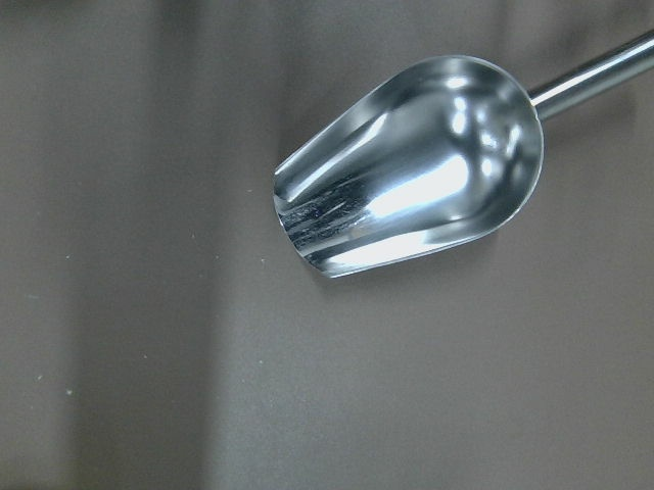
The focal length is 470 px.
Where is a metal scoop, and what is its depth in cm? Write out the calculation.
Pixel: (432, 160)
Edges: (294, 246), (596, 58)
Size in pixels = √((596 − 294)² + (246 − 58)²) = 356 px
Physical size ≈ 18.7 cm
Depth = focal length × physical size ÷ size in pixels = 470 × 18.7 ÷ 356 = 24.7 cm
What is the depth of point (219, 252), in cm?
28.3
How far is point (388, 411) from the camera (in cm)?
29.6
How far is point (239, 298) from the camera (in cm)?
28.6
